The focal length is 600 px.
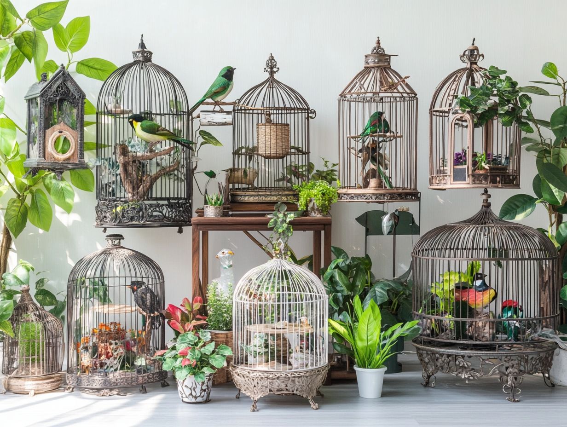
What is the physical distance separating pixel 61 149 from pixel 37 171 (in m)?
0.20

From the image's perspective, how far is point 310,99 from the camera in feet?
14.2

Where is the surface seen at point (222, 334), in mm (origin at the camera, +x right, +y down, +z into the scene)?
(-370, 741, 3637)

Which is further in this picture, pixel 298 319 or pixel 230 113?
pixel 230 113

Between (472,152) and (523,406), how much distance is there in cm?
145

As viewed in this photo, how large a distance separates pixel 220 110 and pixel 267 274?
4.04ft

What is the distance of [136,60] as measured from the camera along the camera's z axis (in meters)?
3.86

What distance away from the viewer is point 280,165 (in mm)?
4324

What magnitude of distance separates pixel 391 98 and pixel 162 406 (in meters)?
2.48

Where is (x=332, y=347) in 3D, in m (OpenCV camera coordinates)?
(0.36, 0.99, 4.39)

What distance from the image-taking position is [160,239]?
435cm

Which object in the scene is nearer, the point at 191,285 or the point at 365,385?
the point at 365,385

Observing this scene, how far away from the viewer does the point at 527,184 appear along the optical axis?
14.4ft

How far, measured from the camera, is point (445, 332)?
363 cm

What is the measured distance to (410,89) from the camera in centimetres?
383

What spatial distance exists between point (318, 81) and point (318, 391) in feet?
7.10

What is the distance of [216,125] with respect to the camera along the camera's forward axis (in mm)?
3965

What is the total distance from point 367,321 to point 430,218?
128cm

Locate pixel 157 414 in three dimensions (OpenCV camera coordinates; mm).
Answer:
(-666, 1062, 3141)

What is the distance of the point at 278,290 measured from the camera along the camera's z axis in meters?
3.61
